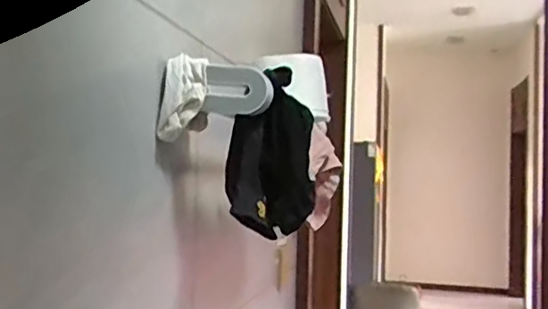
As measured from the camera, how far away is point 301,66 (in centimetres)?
90.6

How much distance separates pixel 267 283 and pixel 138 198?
2.330ft

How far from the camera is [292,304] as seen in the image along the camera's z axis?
4.486ft

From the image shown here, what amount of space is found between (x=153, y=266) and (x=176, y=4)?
11.60 inches

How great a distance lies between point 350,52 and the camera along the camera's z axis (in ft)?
7.594

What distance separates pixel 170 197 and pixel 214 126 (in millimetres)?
121

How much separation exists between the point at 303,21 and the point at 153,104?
0.866m

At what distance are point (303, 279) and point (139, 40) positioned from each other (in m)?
0.962

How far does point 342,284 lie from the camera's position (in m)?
2.529

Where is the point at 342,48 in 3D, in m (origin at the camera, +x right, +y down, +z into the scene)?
(0.276, -0.427, 2.308)

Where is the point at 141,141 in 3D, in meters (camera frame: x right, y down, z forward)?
(-0.139, -0.014, 0.599)

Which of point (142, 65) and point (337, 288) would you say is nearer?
point (142, 65)

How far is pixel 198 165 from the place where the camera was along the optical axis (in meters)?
0.757

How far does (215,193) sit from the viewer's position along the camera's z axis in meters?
0.787

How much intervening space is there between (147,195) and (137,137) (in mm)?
65

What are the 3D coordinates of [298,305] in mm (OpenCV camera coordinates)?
(61, 375, 1416)

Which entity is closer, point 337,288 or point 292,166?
point 292,166

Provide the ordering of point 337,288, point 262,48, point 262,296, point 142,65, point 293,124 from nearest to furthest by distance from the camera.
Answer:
point 142,65, point 293,124, point 262,296, point 262,48, point 337,288

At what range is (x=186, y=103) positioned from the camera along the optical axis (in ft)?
2.014

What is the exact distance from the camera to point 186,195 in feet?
2.375

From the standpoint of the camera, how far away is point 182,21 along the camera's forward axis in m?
0.670

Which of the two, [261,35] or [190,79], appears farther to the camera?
[261,35]

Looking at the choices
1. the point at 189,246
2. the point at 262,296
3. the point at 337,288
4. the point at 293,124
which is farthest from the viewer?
the point at 337,288
